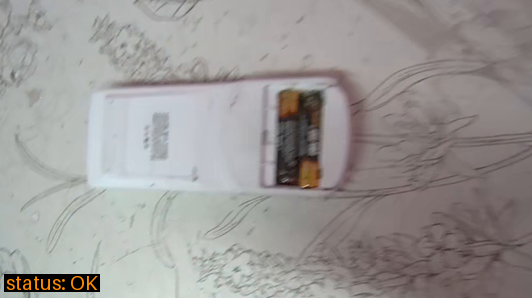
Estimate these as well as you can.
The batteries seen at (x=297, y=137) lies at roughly 0.181 m from the camera.
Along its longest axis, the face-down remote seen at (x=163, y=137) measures 0.144 m.
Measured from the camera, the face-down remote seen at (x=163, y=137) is 0.199 m away.
